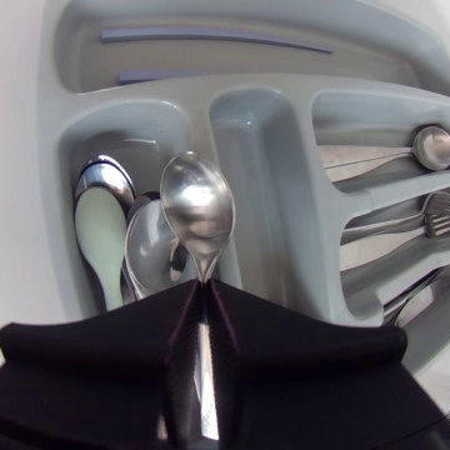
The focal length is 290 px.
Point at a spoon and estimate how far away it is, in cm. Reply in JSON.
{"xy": [198, 200], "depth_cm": 10.2}
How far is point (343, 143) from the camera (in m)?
0.18
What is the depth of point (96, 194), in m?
0.12
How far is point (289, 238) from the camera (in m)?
0.14
